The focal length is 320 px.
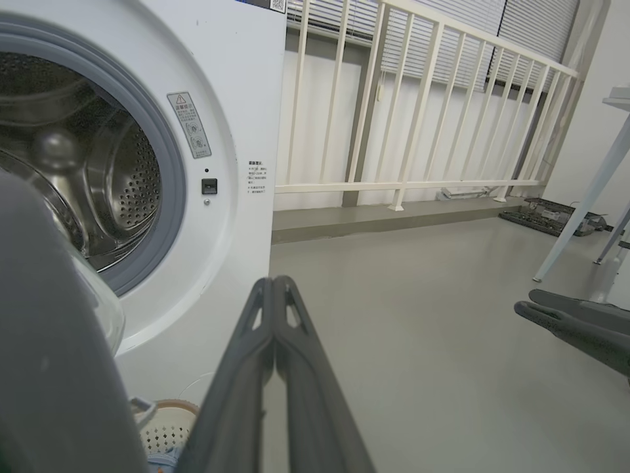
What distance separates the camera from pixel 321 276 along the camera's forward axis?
115.9 cm

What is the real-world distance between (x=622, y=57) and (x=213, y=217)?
2903 mm

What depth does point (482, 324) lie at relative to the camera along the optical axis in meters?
1.026

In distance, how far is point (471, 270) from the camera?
1.367 m

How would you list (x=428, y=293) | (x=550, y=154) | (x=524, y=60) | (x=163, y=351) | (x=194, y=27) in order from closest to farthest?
1. (x=194, y=27)
2. (x=163, y=351)
3. (x=428, y=293)
4. (x=524, y=60)
5. (x=550, y=154)

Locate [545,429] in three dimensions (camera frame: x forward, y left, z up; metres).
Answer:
(0.697, -0.471, -0.396)

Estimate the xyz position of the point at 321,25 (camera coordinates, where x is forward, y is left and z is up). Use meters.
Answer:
(1.274, -0.025, 0.840)

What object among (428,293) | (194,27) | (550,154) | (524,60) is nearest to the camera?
(194,27)

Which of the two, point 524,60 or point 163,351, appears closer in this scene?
point 163,351

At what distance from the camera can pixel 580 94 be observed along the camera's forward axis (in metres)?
2.309

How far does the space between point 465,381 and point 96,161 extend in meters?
0.940

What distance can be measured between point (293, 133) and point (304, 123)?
7.6cm

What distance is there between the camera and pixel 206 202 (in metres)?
0.430

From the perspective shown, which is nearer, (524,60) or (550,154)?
(524,60)

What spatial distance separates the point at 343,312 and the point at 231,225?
0.614 m

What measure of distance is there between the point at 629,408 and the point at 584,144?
2164mm

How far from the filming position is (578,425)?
0.719 meters

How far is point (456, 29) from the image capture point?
1483mm

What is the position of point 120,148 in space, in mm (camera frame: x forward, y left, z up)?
(603, 386, 175)

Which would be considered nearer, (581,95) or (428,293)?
(428,293)

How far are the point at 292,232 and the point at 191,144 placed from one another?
3.302ft

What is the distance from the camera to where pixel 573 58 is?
2234 millimetres

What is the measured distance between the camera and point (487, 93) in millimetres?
1693
